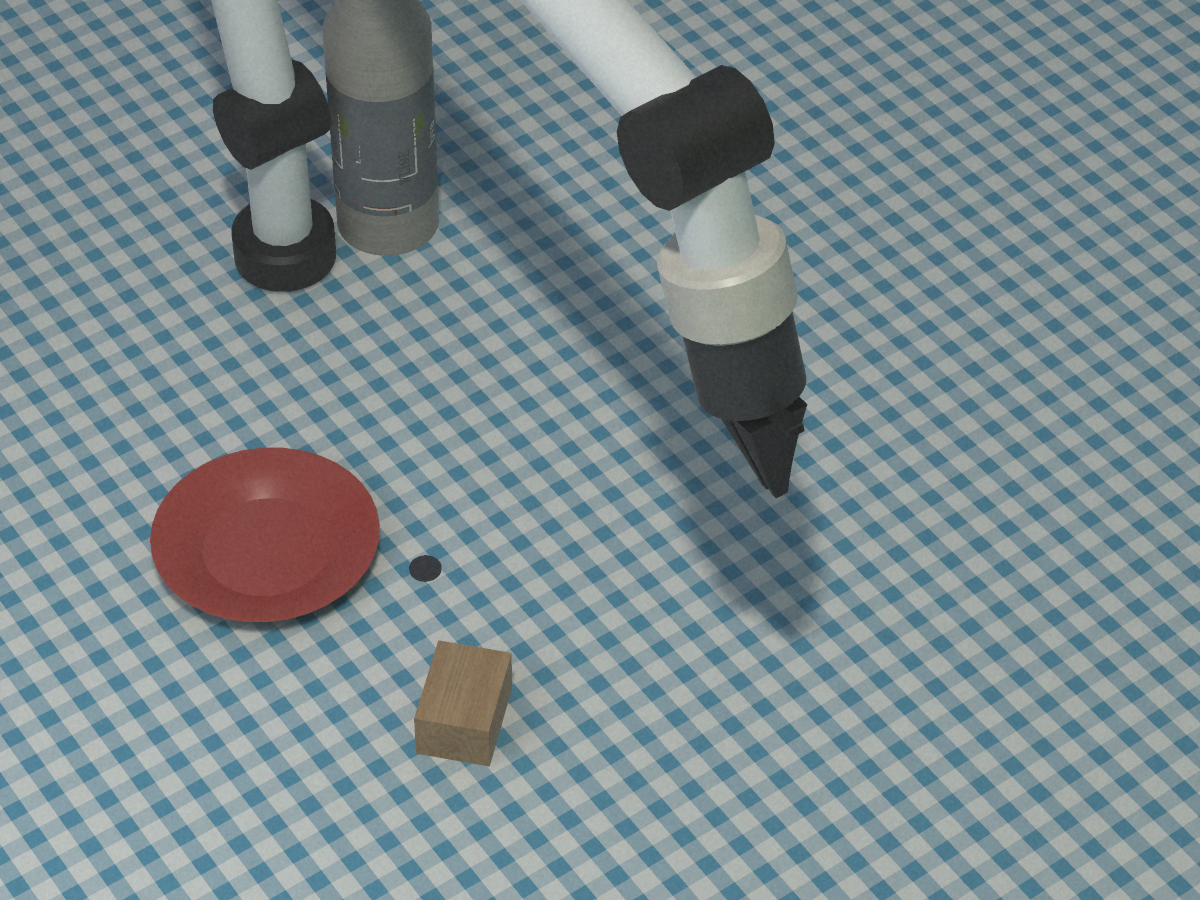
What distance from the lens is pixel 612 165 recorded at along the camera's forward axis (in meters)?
2.238

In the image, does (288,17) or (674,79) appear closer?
(674,79)

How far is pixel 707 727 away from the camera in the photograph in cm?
188.7

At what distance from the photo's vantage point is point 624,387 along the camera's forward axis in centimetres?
208.5

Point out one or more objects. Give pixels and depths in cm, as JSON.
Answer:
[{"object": "coin", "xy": [425, 568], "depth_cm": 197.0}, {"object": "block", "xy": [463, 703], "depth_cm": 185.2}]

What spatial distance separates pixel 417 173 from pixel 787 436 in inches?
21.92

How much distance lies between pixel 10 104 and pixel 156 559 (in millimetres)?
497

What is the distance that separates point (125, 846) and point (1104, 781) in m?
0.614

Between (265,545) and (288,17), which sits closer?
(265,545)

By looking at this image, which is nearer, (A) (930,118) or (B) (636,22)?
(B) (636,22)

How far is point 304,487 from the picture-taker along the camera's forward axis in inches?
79.00

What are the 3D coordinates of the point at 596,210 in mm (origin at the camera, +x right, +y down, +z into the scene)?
(-3, -179, 2205)

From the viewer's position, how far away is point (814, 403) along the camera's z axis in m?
2.077

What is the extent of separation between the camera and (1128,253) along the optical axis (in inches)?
85.86

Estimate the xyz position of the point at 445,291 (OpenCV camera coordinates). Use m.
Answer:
(-0.112, -0.115, 2.146)

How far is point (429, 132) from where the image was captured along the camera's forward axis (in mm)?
2109

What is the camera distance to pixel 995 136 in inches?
89.16

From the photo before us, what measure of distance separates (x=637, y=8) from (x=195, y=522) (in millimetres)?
628
